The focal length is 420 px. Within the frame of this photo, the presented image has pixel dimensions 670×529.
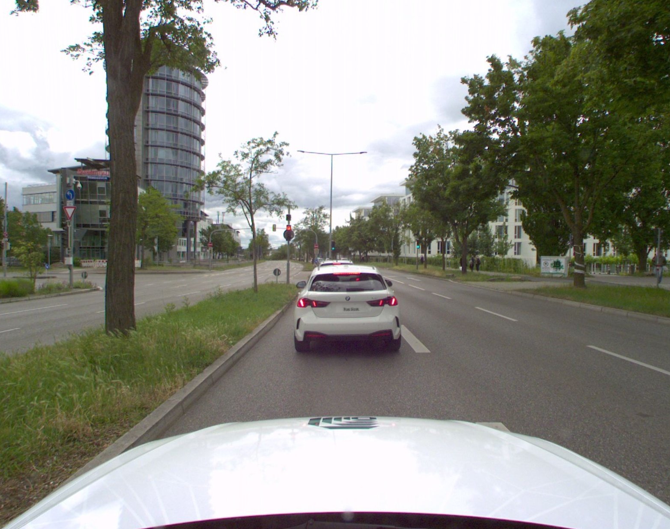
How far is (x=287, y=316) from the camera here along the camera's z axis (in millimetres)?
11607

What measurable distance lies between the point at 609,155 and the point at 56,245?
290 ft

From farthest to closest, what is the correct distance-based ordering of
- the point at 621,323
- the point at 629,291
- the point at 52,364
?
the point at 629,291, the point at 621,323, the point at 52,364

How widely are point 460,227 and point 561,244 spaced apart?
7.41m

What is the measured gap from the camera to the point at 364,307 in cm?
663

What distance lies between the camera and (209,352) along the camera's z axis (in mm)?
6018

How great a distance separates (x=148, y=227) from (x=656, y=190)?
174 feet

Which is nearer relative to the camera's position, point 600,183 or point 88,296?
point 600,183

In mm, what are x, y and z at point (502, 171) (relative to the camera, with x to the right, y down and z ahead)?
(7740, -4275, 19221)

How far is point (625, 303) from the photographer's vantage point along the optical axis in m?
11.7

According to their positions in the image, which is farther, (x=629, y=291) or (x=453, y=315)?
(x=629, y=291)

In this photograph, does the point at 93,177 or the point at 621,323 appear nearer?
the point at 621,323

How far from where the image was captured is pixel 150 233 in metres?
54.7

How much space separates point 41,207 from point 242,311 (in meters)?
85.4

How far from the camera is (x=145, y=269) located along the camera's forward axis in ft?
168

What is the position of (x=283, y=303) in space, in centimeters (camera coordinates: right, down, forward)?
(-169, 124, 1357)

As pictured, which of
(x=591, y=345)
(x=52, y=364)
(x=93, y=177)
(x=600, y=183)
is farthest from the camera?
(x=93, y=177)

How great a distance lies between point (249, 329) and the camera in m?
8.39

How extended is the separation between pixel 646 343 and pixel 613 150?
1061 cm

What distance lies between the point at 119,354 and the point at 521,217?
33435 mm

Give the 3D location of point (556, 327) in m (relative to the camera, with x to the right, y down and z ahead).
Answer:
(4.88, 1.37, 9.21)

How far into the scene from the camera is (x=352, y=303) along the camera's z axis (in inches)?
263

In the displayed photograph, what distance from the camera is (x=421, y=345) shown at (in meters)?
7.47
